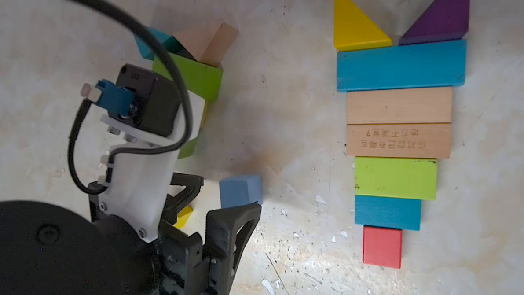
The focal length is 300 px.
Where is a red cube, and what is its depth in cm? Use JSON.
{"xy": [382, 246], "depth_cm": 24.5}
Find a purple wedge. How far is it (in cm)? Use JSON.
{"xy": [443, 9], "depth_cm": 19.9}
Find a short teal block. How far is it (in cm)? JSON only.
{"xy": [387, 212], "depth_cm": 24.2}
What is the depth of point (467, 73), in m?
0.222
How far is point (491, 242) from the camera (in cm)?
22.9
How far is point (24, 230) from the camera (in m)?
0.094
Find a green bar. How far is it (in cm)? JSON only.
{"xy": [395, 178], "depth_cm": 23.5}
